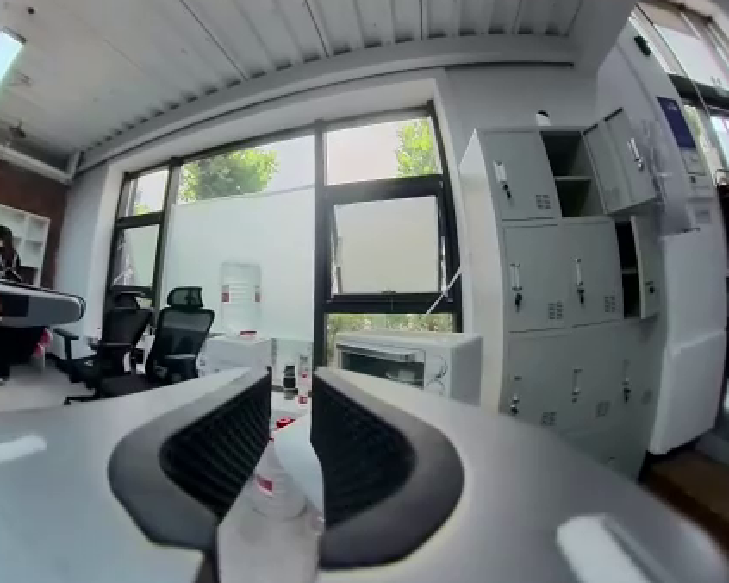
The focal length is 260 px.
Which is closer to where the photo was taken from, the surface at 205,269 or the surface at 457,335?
the surface at 457,335
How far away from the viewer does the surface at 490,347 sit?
3.9 ft
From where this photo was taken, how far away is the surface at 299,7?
3.4 ft
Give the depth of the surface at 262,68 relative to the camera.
4.9 ft
